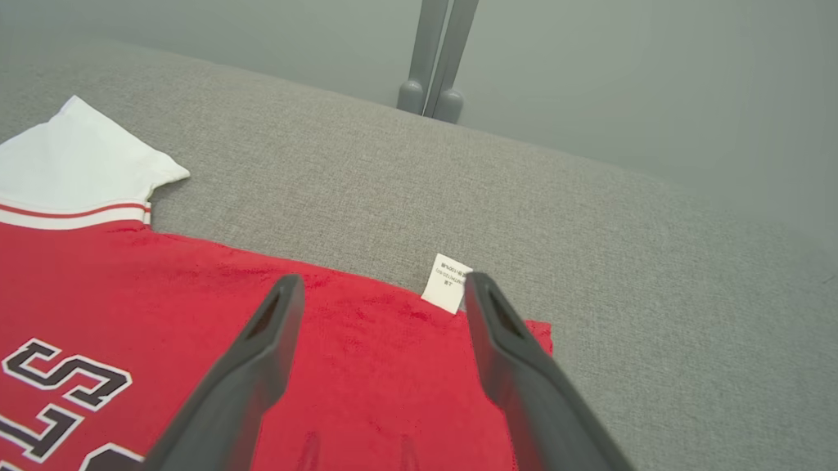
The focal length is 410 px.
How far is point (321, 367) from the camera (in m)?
0.227
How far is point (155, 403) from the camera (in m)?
0.207
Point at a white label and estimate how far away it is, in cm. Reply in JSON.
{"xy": [447, 282], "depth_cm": 25.3}
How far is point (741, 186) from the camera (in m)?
0.636
